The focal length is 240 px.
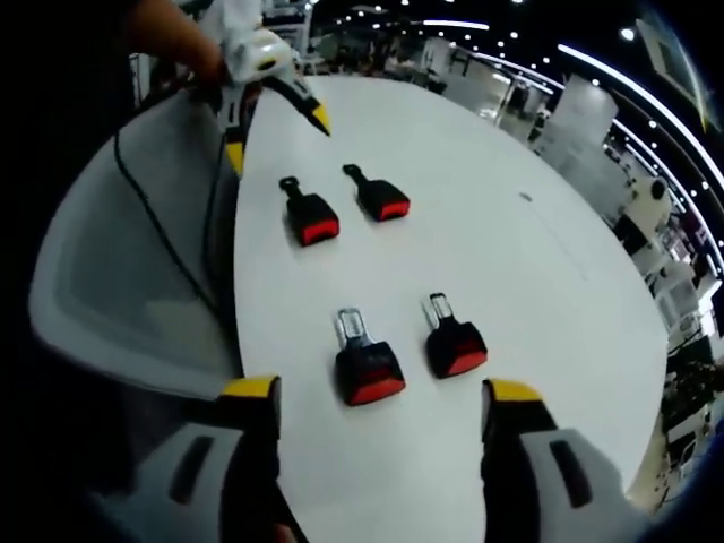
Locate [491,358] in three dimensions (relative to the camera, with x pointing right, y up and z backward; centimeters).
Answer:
(13.0, -8.7, -22.2)

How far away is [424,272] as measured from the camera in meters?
0.275

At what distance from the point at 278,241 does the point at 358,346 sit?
0.511ft

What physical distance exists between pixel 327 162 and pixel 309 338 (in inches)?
12.71

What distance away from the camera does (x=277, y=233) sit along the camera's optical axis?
276mm

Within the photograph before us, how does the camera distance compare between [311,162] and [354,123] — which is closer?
[311,162]

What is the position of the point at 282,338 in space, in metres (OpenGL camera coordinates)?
(-0.079, -0.056, -0.203)

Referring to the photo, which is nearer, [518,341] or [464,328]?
[464,328]

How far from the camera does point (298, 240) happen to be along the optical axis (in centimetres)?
27.4

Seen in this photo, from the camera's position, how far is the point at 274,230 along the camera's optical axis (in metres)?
0.278

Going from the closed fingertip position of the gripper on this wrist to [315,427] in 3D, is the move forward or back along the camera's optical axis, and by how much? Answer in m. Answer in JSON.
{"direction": "forward", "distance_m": 0.038}

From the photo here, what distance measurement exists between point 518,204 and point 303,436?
555 millimetres

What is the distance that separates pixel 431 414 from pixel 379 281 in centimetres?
14.6

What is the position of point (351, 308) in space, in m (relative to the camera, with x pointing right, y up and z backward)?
(-0.018, -0.031, -0.233)

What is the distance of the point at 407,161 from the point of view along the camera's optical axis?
44.2 cm

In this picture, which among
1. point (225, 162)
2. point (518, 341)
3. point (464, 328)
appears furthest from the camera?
point (225, 162)

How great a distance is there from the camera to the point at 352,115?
23.35 inches

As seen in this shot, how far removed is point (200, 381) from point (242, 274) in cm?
13.0

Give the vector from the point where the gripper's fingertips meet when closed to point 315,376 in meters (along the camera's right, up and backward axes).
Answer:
(-0.050, -0.023, -0.063)

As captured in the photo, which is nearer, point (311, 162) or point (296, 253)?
point (296, 253)

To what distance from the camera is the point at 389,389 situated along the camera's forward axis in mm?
174

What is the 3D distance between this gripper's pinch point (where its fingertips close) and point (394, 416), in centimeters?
7.9

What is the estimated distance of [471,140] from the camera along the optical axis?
648 millimetres

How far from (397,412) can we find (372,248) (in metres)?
0.183

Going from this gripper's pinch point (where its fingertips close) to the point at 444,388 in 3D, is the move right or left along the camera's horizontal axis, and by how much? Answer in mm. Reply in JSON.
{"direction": "right", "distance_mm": 65}

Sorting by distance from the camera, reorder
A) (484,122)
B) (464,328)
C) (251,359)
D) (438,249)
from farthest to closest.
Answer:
(484,122)
(438,249)
(464,328)
(251,359)

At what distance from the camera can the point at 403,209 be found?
31.0 centimetres
